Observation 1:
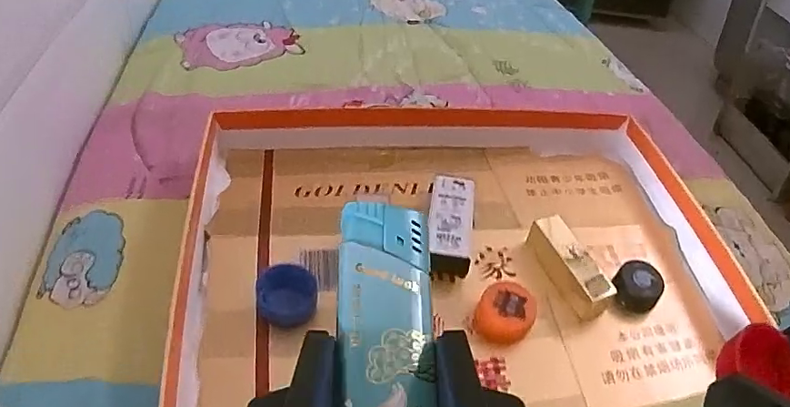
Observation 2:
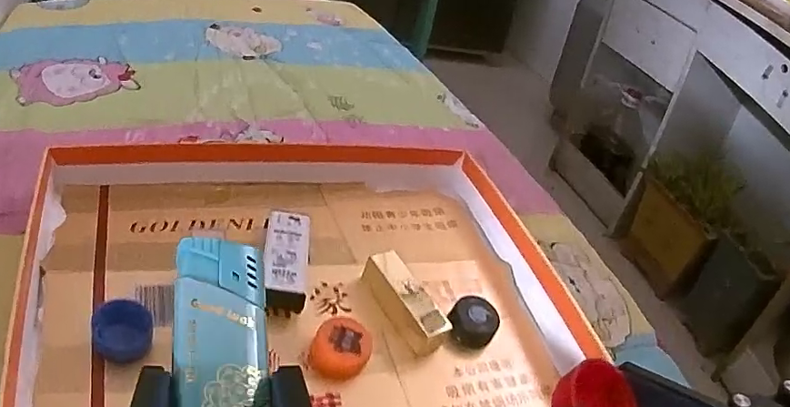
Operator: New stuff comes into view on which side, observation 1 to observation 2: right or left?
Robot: Right
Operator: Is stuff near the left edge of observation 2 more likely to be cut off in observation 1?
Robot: No
